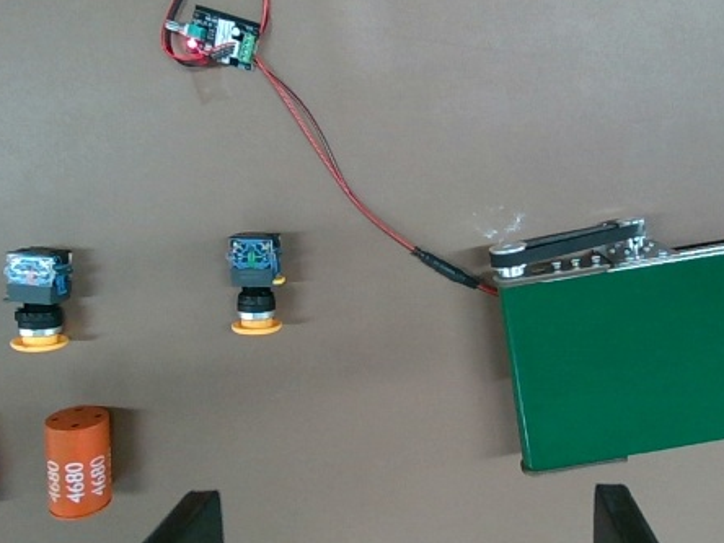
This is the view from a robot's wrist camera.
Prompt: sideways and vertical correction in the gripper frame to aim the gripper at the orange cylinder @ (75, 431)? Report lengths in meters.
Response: Move 0.288 m to the left and 0.100 m down.

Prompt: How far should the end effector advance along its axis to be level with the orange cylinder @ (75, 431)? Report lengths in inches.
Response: Approximately 12.8 in.

